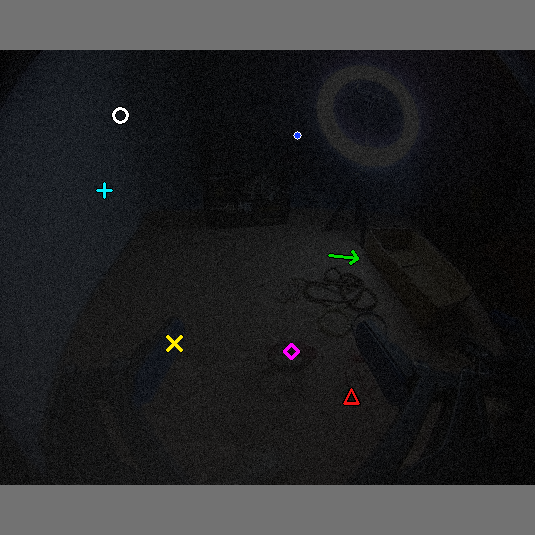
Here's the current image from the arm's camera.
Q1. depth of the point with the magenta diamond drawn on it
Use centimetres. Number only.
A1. 23

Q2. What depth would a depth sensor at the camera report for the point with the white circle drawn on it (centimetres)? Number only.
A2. 35

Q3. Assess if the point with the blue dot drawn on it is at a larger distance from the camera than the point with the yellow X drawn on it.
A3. yes

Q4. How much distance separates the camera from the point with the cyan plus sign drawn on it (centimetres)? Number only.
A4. 38

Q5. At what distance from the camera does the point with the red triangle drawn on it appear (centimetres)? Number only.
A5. 22

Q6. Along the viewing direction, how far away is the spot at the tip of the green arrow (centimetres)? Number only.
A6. 47

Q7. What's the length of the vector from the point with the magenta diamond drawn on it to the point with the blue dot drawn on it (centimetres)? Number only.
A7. 116

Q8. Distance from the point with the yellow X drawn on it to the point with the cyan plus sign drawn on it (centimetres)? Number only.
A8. 51

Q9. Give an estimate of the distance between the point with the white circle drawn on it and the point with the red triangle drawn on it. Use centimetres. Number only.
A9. 80

